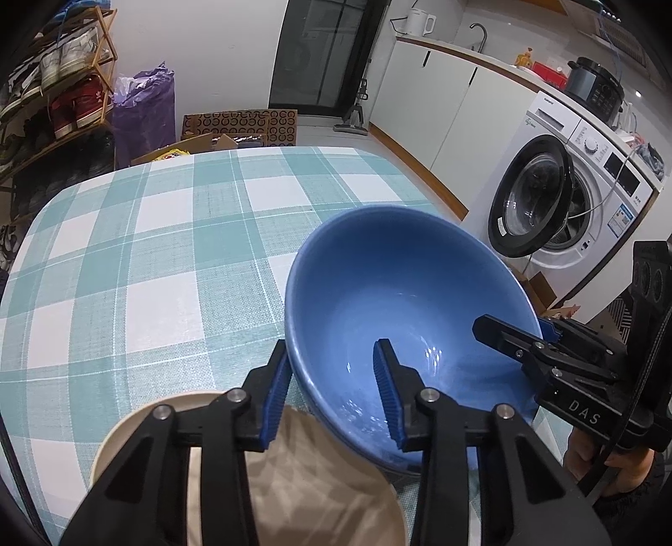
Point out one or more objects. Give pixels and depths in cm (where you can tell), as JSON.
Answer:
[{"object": "beige plate", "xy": [322, 483], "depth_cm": 12.7}, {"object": "large blue bowl", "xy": [402, 294], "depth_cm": 19.9}, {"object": "checked table", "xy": [168, 234], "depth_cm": 24.2}, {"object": "washing machine", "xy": [558, 198]}]

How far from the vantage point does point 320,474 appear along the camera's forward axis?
13.0 cm

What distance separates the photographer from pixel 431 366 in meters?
0.183

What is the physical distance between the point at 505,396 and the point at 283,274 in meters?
0.217

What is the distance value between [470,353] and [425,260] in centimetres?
8.2

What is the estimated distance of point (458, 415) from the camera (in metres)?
0.063

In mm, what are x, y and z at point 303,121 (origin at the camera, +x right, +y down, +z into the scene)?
(-221, -1147, 1613)

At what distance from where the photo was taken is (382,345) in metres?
0.113

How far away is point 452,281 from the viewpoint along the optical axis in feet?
0.620

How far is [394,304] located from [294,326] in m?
0.113

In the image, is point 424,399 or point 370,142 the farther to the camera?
point 370,142

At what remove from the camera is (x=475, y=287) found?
18.0 centimetres

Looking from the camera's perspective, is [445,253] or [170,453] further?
[445,253]

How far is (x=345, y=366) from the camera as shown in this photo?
0.165m

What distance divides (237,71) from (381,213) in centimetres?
103.2

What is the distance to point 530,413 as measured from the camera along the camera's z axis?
100mm

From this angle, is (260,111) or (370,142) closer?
(260,111)

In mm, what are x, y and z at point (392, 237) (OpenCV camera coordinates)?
(42, -30, 182)
